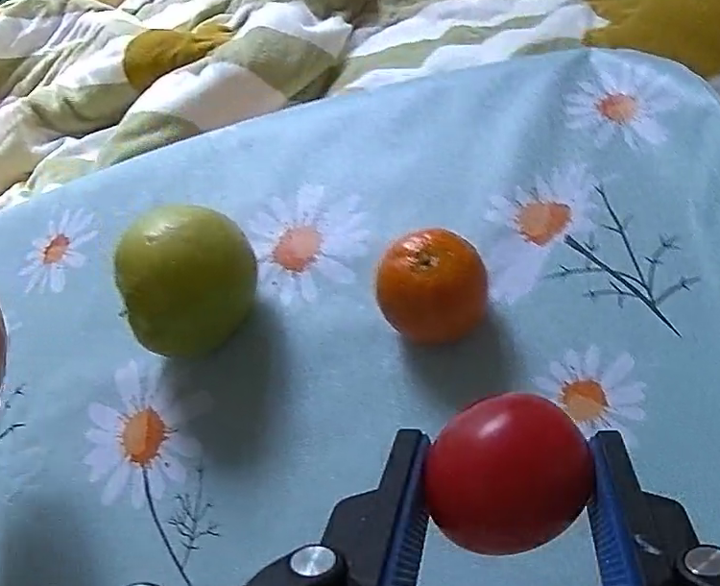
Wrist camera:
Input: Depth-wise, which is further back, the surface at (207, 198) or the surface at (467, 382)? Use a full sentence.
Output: Comparing the surface at (207, 198) with the surface at (467, 382), the object at greater depth is the surface at (207, 198).
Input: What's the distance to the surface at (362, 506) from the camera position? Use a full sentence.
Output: From where the picture was taken, the surface at (362, 506) is about 0.094m away.
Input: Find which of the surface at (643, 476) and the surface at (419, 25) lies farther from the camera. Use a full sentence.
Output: Looking at the surface at (643, 476) and the surface at (419, 25), the one further back is the surface at (419, 25).
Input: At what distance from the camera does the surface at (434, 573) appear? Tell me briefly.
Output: From the lens, the surface at (434, 573) is about 0.162m away.
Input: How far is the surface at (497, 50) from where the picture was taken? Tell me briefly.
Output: The depth of the surface at (497, 50) is 0.490m.
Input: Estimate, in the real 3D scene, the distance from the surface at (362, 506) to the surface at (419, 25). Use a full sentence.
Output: distance from the surface at (362, 506) to the surface at (419, 25) is roughly 0.630m
